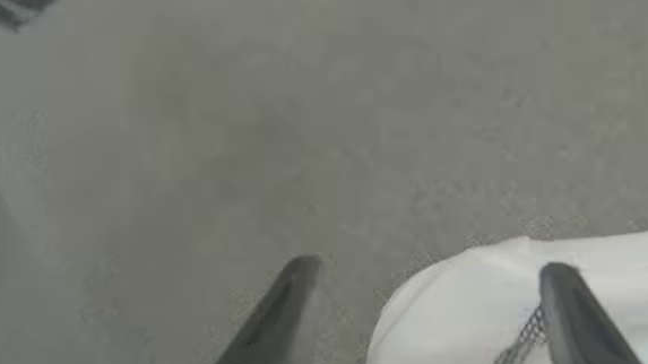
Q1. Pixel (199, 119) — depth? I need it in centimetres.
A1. 25.0

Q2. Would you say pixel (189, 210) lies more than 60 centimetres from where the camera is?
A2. No.

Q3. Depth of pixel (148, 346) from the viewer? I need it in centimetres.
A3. 21.0

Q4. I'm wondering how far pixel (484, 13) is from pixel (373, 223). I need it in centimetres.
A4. 9.7

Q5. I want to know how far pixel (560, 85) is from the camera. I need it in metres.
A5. 0.196

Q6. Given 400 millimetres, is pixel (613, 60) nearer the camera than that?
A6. Yes.

